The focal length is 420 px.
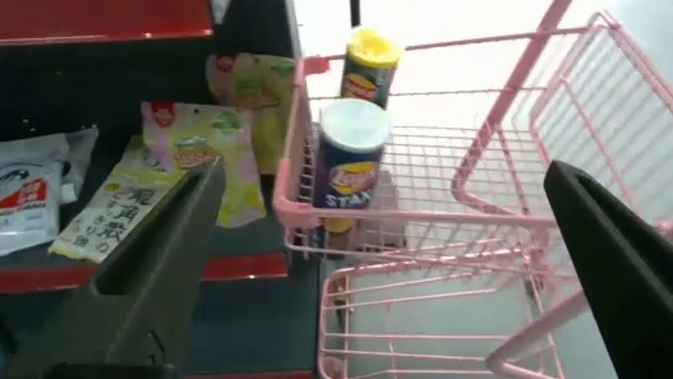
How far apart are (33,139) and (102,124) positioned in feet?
0.379

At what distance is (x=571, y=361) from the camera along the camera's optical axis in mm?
1094

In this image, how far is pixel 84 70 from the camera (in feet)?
2.448

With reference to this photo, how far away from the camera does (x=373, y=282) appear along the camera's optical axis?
1.182 m

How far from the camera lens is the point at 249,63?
0.695m

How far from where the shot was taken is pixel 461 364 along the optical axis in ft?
3.492

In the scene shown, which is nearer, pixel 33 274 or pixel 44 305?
pixel 33 274

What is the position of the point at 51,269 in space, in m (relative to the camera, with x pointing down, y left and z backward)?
(0.126, 0.445, -0.668)

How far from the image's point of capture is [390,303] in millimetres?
1138

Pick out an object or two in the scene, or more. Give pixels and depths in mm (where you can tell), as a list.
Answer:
- green cart can [369,66]: 480 mm
- pink wire cart [608,124]
- blue cart can [351,149]: 381 mm

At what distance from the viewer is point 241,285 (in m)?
1.056

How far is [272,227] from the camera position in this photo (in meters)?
0.690

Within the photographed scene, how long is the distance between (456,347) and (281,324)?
0.467m

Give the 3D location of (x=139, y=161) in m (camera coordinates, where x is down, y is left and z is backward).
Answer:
(-0.051, 0.362, -0.784)

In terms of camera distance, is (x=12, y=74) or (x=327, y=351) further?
(x=327, y=351)

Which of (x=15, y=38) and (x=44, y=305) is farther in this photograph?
(x=44, y=305)

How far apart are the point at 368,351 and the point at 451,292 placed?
0.963ft

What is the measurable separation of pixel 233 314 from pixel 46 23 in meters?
0.787
